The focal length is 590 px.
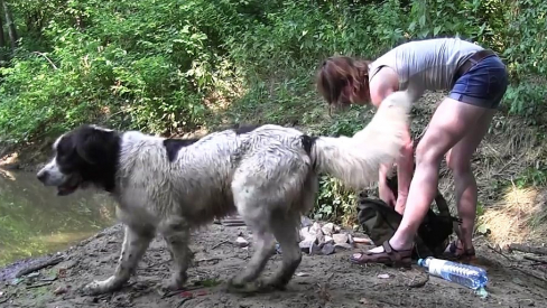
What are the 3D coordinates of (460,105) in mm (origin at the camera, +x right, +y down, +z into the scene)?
(1235, -319, 3868)

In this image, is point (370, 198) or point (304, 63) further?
point (304, 63)

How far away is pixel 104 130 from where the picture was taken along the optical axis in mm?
4158

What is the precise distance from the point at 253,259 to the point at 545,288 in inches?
86.4

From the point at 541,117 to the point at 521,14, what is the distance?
161cm

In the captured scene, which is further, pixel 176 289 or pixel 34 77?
pixel 34 77

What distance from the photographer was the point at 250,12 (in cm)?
1399

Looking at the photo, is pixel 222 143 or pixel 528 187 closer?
pixel 222 143

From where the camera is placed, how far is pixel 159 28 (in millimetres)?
13717

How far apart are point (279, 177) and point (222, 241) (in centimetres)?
181

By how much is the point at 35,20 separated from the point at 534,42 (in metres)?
19.9

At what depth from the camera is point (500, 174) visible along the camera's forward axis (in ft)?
22.8

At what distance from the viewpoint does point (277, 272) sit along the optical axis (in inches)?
151

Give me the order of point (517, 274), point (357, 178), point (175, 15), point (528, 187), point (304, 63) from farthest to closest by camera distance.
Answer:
point (175, 15), point (304, 63), point (528, 187), point (517, 274), point (357, 178)

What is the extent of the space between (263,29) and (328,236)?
7.70m

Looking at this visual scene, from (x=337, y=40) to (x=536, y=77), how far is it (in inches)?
149

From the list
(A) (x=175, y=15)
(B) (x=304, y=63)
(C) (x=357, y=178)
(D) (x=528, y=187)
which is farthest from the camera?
(A) (x=175, y=15)

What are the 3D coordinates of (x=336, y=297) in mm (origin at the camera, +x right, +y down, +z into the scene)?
(390, 882, 3617)

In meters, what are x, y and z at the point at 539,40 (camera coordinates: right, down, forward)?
(3.31, -1.41, 7.24)

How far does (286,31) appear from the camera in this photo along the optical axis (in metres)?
11.5

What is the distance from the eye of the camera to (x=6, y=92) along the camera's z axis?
16.4m

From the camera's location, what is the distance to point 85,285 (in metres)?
4.36

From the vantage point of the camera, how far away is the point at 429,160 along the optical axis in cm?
397
